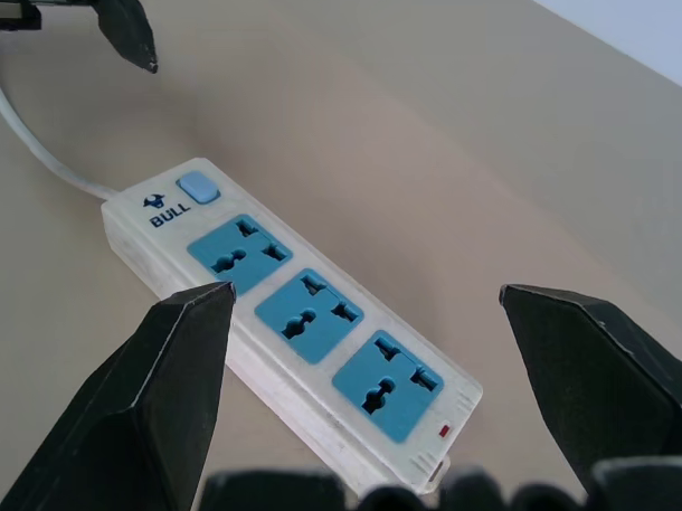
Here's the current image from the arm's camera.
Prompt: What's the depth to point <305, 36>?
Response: 39.8 cm

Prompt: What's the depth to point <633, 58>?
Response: 51.8 cm

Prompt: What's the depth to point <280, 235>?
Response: 21.1 cm

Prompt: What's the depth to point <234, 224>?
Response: 20.8 cm

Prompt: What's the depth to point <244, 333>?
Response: 17.7 cm

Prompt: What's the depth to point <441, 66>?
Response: 42.8 cm

